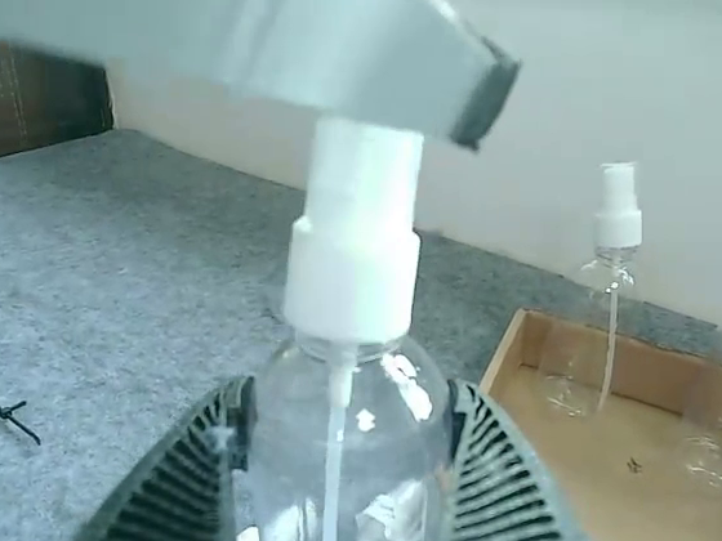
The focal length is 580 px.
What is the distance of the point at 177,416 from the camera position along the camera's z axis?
0.322 meters

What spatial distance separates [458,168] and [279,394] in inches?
16.71

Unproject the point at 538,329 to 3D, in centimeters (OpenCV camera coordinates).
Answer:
(11.0, 3.7, 36.0)

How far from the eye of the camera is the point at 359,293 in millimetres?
97

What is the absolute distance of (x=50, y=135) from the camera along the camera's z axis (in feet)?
2.288

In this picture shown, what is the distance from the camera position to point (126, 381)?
13.61 inches

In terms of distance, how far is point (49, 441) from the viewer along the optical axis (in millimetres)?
304

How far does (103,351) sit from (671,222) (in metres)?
0.405

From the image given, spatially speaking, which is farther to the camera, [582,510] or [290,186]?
[290,186]

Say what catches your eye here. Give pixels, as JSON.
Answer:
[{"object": "clear bottle", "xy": [387, 490]}]

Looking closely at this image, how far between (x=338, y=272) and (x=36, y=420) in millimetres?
291

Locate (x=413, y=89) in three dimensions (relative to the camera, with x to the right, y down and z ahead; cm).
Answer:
(0.7, -2.3, 7.3)

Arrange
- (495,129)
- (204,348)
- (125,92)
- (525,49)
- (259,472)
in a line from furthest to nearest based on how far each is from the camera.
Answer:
(125,92)
(495,129)
(525,49)
(204,348)
(259,472)

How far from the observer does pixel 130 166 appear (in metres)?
0.648

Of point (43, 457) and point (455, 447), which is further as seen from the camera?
point (43, 457)

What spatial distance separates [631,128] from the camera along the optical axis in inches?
16.54

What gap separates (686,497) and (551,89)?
0.965 feet

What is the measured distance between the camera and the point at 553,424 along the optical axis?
33.1 cm
